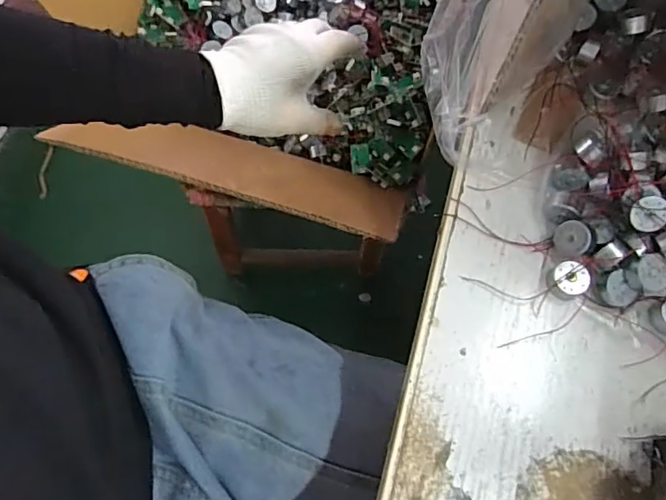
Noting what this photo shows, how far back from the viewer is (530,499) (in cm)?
30.3

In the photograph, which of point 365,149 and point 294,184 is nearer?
point 294,184

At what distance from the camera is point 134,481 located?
0.384 metres

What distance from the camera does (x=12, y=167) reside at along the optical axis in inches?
45.93

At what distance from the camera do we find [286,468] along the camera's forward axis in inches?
14.92

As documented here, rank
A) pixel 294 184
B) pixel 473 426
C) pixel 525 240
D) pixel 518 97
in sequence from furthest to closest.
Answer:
pixel 294 184 > pixel 518 97 > pixel 525 240 > pixel 473 426

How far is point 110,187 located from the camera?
1.273 m

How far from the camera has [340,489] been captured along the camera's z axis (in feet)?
1.251

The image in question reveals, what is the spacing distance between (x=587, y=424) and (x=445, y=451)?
9.1 centimetres

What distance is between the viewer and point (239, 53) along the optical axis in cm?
41.5

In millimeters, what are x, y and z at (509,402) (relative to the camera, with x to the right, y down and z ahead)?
(110, 95, 323)

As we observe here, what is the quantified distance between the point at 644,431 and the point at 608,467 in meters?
0.034

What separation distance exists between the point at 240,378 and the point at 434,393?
0.148 meters

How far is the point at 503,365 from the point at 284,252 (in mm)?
701

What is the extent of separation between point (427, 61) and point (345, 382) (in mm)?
242

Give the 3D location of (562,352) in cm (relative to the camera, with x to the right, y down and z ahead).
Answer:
(14.8, 6.6, 33.6)

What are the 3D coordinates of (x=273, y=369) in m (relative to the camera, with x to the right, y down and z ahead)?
(-0.046, 0.092, 0.405)

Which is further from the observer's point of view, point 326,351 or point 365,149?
point 365,149

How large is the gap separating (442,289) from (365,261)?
2.193 feet

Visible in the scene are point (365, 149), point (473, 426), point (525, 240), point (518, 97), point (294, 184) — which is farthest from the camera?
point (365, 149)

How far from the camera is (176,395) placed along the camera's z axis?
1.271 feet

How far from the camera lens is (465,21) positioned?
0.347m

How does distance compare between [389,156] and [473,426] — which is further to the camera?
[389,156]
